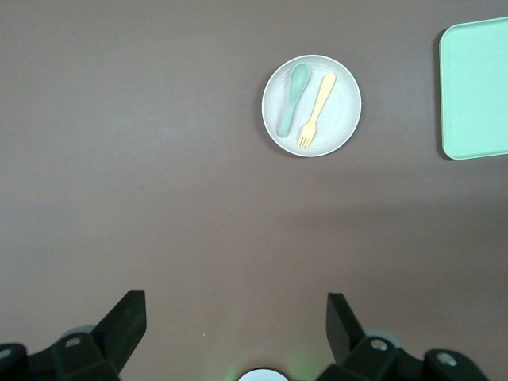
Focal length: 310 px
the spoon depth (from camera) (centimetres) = 61.0
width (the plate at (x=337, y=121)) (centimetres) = 20.0
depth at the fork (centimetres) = 63.7
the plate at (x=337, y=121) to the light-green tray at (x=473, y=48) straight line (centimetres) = 30.2
